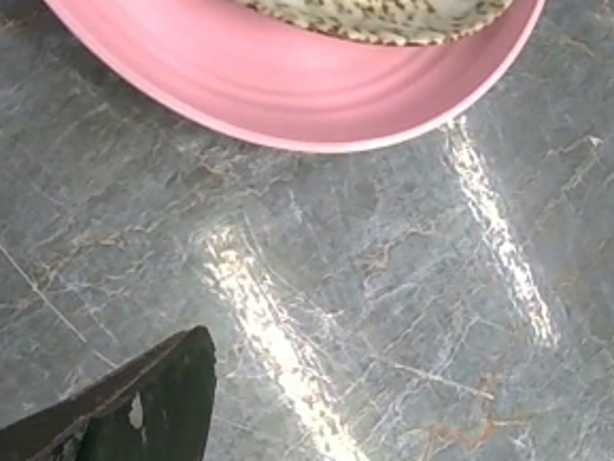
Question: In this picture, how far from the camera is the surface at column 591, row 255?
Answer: Roughly 34.2 centimeters

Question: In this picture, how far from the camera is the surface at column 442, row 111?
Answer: Roughly 27.6 centimeters

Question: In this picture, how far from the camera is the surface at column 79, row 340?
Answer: Roughly 25.7 centimeters

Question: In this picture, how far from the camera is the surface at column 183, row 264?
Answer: Roughly 27.0 centimeters

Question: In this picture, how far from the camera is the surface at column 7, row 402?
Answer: Roughly 24.9 centimeters

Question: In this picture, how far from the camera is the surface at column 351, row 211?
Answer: Roughly 29.4 centimeters

